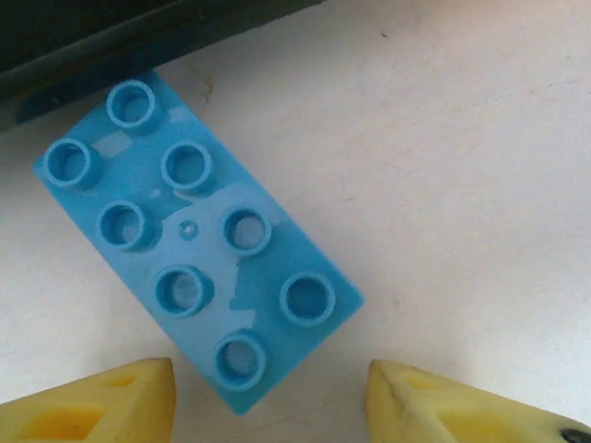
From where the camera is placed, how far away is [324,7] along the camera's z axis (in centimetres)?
10.7

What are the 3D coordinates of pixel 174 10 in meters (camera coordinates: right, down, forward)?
(-0.020, -0.035, 0.073)

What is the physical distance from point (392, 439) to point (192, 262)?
49mm

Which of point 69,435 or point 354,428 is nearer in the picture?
point 69,435

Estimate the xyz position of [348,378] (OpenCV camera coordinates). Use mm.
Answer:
(11, 34, 96)

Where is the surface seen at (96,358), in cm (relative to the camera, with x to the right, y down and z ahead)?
(-4.5, 3.1, 9.7)

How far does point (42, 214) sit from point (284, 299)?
65mm

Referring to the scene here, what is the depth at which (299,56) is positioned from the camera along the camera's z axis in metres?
0.11

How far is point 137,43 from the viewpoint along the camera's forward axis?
0.07 meters

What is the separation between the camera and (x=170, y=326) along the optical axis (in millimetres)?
82

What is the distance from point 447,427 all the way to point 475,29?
0.09 m

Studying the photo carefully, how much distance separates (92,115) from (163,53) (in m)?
0.02

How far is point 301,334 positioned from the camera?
0.08m

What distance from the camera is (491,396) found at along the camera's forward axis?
7.7 cm

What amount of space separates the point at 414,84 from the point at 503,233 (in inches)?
1.54

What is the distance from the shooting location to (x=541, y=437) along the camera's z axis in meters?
0.07

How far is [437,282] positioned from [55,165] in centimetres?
8.3

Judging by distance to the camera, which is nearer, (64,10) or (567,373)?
(64,10)

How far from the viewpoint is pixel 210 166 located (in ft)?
0.26

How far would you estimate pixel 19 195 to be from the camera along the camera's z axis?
0.10 metres
